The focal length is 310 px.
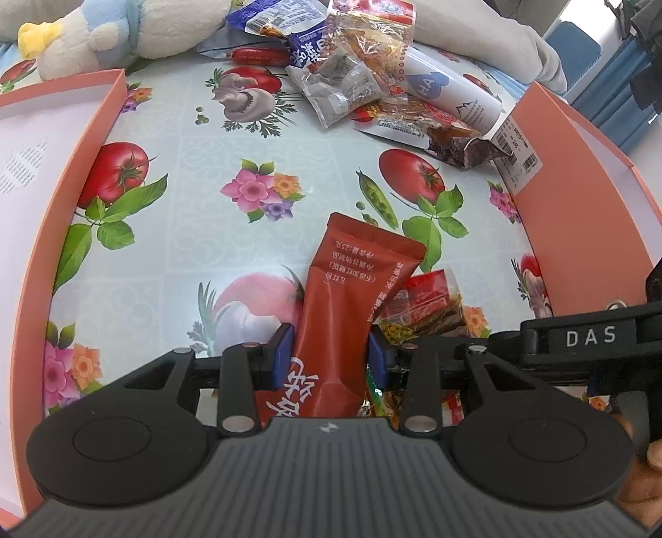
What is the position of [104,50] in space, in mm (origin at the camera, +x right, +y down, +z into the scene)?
(-208, -193, 176)

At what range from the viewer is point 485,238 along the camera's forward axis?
0.257 meters

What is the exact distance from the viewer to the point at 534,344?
0.335 feet

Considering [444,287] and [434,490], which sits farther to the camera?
[444,287]

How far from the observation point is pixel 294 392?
0.133m

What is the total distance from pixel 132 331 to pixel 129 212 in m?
0.081

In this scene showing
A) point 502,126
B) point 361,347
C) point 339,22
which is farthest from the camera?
point 502,126

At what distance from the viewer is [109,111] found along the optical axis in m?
0.182

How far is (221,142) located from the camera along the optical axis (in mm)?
223

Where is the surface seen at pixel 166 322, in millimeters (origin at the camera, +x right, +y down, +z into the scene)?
(-89, 34, 149)

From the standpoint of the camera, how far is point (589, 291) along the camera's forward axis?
0.197 metres

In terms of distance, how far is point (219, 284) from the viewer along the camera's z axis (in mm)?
169

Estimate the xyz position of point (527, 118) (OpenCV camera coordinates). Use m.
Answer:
(0.223, -0.161, 0.272)

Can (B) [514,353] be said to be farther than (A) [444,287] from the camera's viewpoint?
No

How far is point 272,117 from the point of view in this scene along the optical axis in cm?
25.3

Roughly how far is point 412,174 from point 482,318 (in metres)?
0.138

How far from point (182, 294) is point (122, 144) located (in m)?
0.145

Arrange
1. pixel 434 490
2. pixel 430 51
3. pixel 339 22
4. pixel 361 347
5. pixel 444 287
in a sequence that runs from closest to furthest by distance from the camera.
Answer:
pixel 434 490 → pixel 361 347 → pixel 444 287 → pixel 339 22 → pixel 430 51

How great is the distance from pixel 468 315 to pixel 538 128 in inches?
8.93

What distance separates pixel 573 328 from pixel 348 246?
117 millimetres

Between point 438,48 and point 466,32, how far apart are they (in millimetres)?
75

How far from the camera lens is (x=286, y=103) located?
269 mm

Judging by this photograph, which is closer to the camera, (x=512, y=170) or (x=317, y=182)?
(x=317, y=182)
